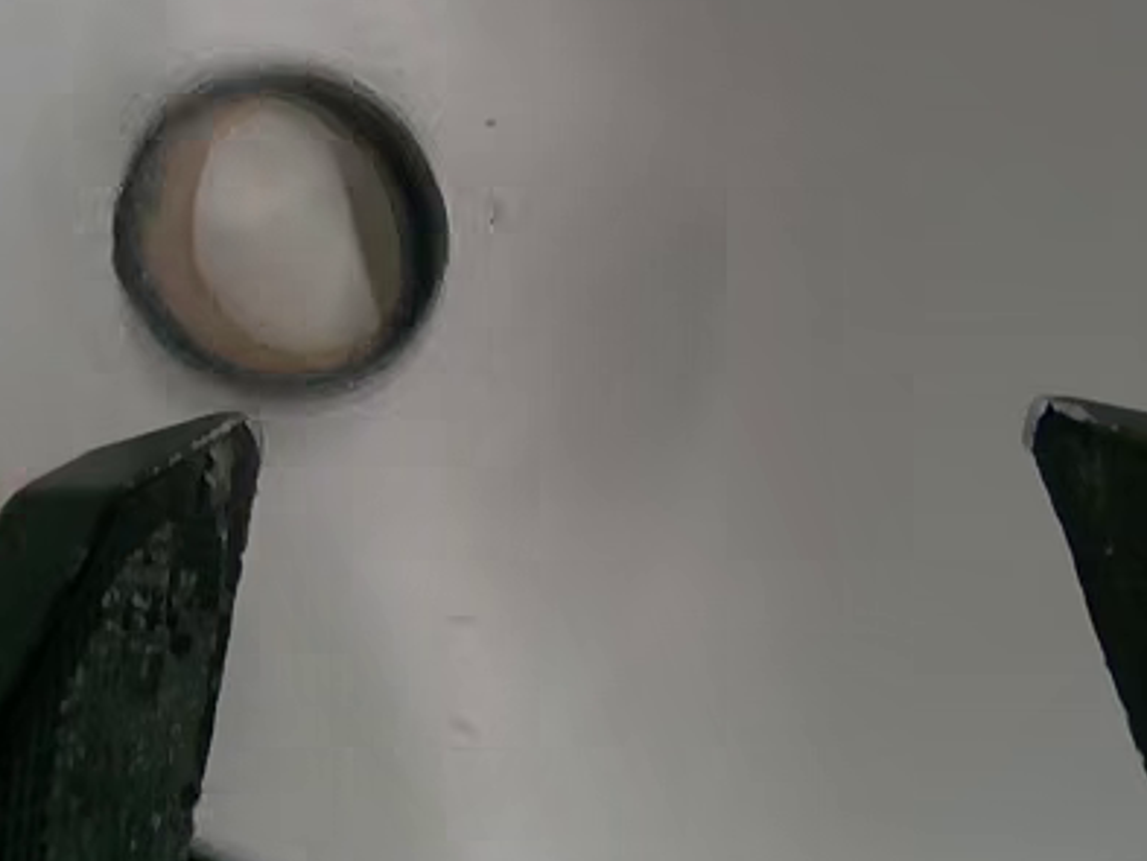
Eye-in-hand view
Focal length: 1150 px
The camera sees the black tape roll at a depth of 152 mm.
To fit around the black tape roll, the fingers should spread 45 mm.
